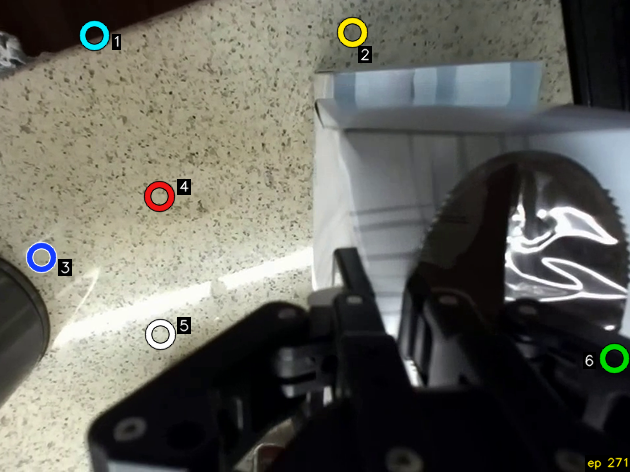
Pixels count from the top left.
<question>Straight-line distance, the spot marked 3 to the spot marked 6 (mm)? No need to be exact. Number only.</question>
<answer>446</answer>
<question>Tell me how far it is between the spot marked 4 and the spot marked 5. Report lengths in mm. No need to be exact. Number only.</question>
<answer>139</answer>
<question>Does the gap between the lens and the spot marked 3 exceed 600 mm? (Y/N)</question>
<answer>N.</answer>
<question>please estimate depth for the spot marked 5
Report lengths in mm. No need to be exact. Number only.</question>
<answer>462</answer>
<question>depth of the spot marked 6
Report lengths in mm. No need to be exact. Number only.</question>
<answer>107</answer>
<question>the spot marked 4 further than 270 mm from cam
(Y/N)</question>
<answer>Y.</answer>
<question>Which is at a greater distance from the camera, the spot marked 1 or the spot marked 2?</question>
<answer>spot marked 1</answer>
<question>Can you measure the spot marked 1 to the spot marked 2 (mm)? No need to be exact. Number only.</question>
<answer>979</answer>
